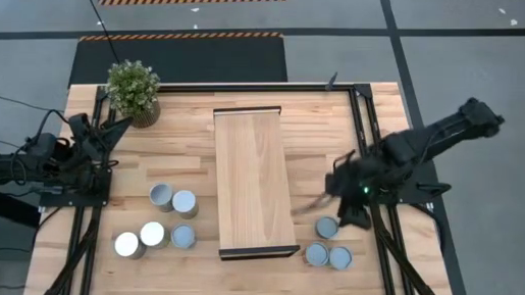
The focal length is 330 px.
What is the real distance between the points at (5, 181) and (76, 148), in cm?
33.0
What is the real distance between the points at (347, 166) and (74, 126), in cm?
61.9
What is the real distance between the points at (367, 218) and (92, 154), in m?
0.62
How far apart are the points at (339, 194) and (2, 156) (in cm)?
85.5
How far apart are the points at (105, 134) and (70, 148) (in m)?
0.10
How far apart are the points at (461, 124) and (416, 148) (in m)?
0.12
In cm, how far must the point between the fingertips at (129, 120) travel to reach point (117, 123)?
4.7
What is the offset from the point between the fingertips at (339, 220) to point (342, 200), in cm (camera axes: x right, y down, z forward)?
0.4, -5.3, -0.5
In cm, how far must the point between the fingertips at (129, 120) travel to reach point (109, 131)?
5.8
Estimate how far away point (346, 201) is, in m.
0.82
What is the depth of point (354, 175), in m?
0.66
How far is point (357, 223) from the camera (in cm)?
70.3
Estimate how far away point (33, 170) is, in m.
0.80
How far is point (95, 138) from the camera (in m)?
0.74
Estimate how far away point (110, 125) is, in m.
0.82
